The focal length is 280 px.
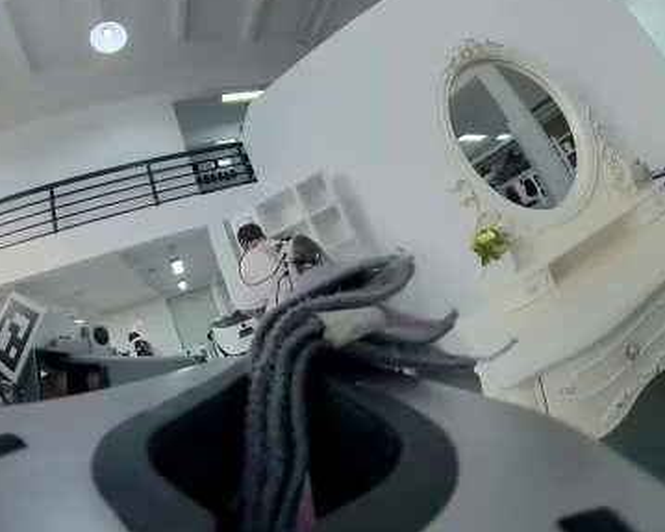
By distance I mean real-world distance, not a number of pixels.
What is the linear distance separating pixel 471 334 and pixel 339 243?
1636mm

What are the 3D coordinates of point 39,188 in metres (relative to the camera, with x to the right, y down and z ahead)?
(-4.038, -0.938, 2.492)

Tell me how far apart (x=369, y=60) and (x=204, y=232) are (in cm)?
307.5

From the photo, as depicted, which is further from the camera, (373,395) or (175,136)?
(175,136)

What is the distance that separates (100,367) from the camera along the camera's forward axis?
0.162 m

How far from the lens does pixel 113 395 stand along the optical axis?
62 millimetres

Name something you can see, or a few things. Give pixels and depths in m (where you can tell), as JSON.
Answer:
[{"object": "table", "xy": [634, 316]}, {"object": "cloth", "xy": [295, 362], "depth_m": 0.083}]

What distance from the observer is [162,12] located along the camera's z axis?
2.903 m

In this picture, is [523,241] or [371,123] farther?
[371,123]

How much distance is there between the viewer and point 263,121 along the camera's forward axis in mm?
3260

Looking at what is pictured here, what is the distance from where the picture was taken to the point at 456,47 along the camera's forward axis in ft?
2.620

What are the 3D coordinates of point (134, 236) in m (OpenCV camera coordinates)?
(-2.594, -0.322, 3.094)

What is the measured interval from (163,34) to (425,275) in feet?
18.223

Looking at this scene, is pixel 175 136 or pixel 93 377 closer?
pixel 93 377

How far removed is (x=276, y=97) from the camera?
287.6 centimetres

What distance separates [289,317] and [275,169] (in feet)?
11.798

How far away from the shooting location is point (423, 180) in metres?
1.892

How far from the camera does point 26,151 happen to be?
2.381 m
